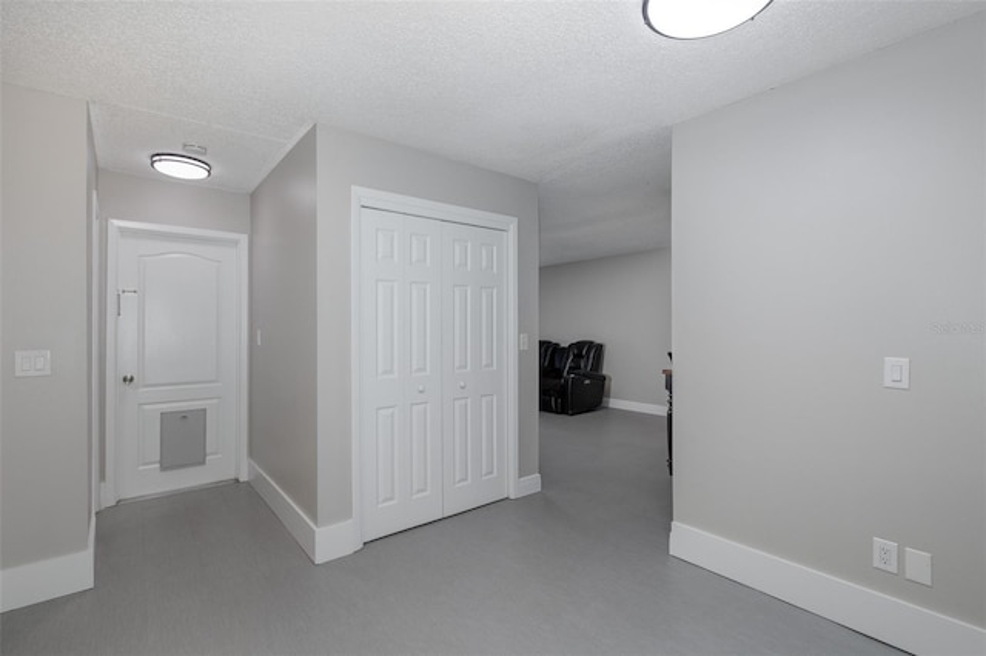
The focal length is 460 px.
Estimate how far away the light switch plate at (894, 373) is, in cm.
193.6
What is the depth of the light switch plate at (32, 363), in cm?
225.8
